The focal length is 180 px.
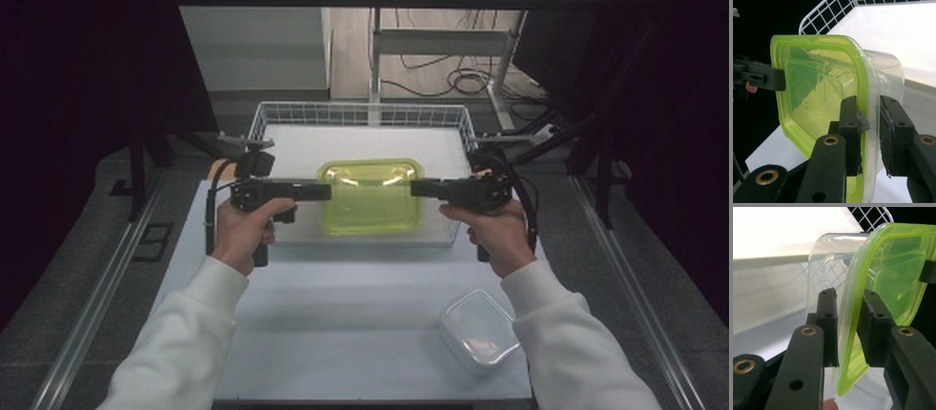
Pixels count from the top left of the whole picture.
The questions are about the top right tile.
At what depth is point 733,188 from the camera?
1.347 m

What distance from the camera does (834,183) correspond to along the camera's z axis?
0.167 feet

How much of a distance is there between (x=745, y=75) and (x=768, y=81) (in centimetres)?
2.4

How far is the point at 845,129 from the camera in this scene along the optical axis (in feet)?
0.244

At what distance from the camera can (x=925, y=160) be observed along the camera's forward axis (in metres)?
0.055

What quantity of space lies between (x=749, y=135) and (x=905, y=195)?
1.116 metres

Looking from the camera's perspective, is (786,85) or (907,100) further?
(907,100)

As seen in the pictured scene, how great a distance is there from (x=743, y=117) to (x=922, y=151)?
1240 millimetres

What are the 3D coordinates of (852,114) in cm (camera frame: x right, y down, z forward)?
(0.9, 0.6, 8.5)

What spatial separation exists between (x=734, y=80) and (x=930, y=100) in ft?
1.156

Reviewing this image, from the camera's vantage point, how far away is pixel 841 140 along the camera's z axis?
0.069 metres

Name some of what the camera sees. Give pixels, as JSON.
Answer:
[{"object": "clear tub", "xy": [885, 76]}]

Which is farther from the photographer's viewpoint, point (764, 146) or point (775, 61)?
point (764, 146)

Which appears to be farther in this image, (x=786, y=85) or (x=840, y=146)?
(x=786, y=85)

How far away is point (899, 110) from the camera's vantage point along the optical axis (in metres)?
0.084

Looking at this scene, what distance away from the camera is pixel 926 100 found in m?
0.377

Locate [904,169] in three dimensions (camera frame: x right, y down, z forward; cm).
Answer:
(2.8, 2.8, 7.2)

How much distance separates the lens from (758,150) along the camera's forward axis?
0.589 m
